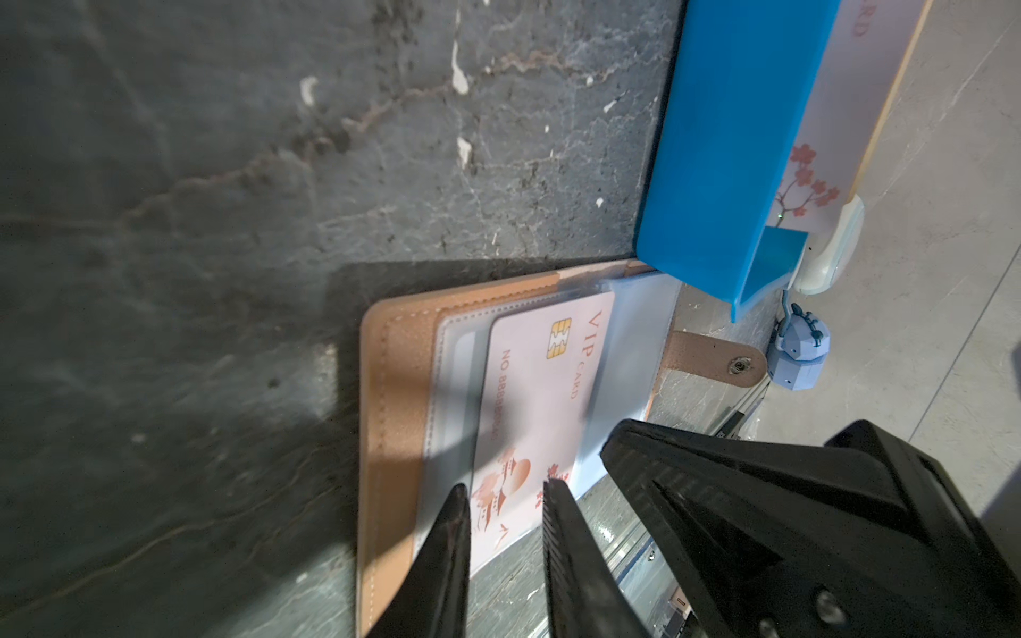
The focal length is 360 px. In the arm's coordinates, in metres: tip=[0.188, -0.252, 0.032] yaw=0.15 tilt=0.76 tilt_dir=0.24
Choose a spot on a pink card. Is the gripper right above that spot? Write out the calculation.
Pink card: at (547, 342)
Where the gripper would land: (482, 481)
Gap right in the picture ~ 0.023 m
Gap up in the picture ~ 0.035 m
Picture right, in the arm's axes = (cos(yaw), sin(yaw)) = (cos(0.15), sin(0.15)) = (0.989, 0.149)
Picture up, in the arm's axes = (-sin(yaw), cos(yaw)) = (-0.149, 0.989)
Move = gap right * picture right + gap up * picture up = 0.023 * (0.989, 0.149) + 0.035 * (-0.149, 0.989) = (0.018, 0.038) m
New position = tip + move = (0.188, -0.252) + (0.018, 0.038) = (0.206, -0.214) m
Length of the move = sqrt(0.018**2 + 0.038**2) = 0.042 m
Lined up (within 0.02 m)? 0.042 >= 0.02, so no
